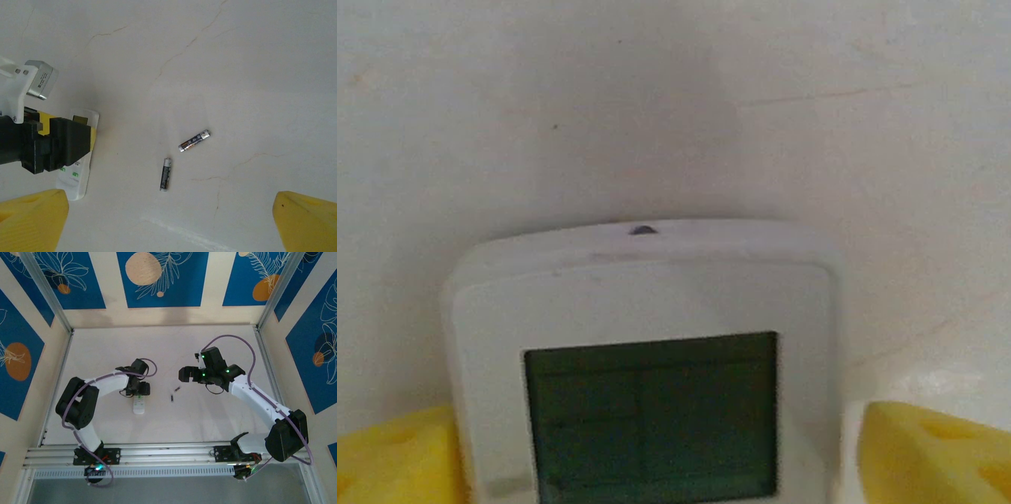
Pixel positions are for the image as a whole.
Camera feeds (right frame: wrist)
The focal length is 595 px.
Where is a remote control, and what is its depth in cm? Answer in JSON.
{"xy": [643, 410], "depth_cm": 8.3}
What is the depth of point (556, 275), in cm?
7.8
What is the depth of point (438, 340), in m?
0.094
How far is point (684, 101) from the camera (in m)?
0.088
